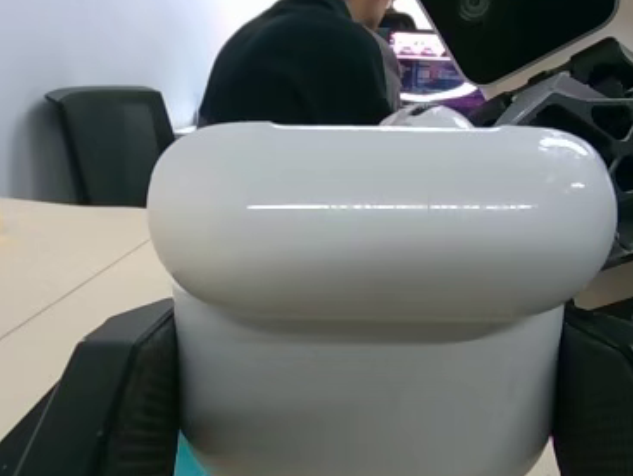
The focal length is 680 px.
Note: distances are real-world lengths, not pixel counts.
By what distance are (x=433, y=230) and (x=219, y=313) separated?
28 mm

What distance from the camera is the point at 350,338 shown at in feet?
0.272

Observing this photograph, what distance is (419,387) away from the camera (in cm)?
8.4

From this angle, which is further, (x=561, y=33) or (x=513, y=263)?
(x=561, y=33)

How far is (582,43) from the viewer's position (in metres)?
0.158

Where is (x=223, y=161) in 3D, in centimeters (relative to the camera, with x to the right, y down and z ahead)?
(-1.1, -0.9, 7.9)

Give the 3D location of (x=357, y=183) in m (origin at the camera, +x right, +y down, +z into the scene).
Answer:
(0.005, -0.006, 0.076)

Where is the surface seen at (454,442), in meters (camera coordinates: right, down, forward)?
(0.017, 0.026, 0.085)

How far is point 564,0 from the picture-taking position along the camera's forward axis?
15.4 cm

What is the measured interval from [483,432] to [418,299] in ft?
0.070

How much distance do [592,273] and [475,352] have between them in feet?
0.055

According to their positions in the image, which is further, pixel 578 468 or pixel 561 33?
pixel 561 33

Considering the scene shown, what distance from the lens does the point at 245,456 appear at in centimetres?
8.9

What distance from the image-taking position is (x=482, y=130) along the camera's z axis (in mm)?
82

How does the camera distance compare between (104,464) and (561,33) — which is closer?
(104,464)

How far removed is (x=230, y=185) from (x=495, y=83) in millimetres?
111

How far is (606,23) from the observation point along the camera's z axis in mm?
154

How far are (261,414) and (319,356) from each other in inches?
0.45

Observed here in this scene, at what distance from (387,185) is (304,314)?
0.018 meters

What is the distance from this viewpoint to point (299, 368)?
84mm

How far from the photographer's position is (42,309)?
0.454 metres
